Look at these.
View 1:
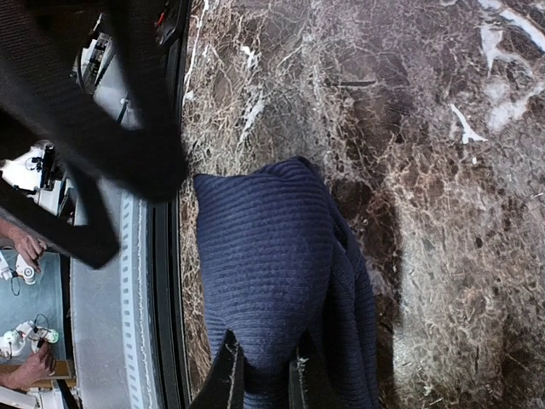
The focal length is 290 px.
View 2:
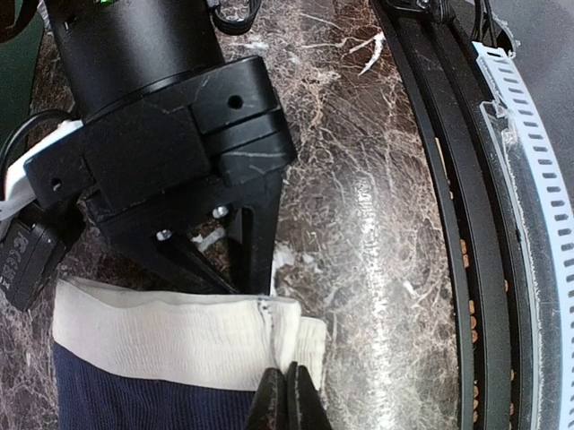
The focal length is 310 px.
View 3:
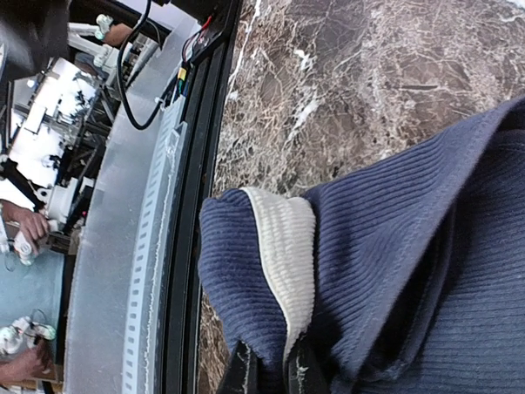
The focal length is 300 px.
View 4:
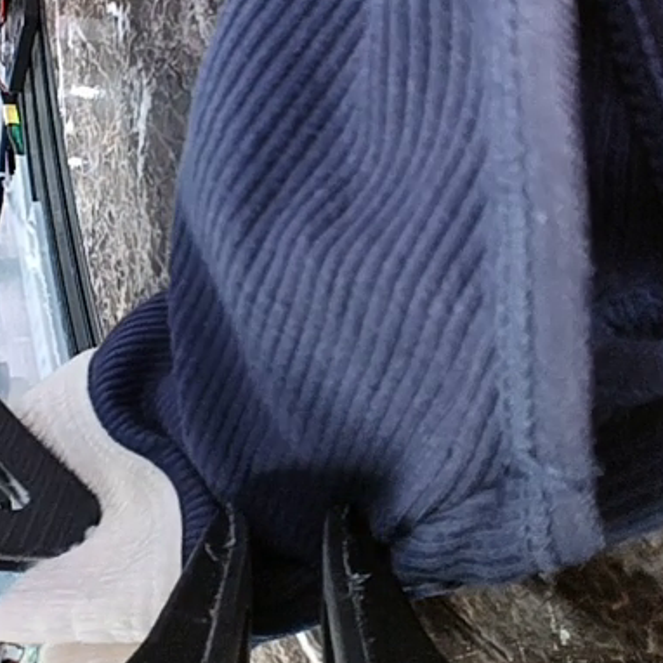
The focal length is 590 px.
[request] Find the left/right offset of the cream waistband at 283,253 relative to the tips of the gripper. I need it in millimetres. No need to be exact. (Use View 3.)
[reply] 4 millimeters right
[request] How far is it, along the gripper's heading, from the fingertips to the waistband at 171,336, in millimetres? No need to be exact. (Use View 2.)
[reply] 31 millimeters
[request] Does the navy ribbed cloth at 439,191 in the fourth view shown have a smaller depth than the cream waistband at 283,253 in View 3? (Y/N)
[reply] Y
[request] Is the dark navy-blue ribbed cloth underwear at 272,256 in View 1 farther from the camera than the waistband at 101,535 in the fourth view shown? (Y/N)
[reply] N
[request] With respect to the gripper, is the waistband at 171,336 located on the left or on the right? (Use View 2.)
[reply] left
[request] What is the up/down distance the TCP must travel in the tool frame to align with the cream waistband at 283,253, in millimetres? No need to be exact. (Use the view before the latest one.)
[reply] 35 millimeters up
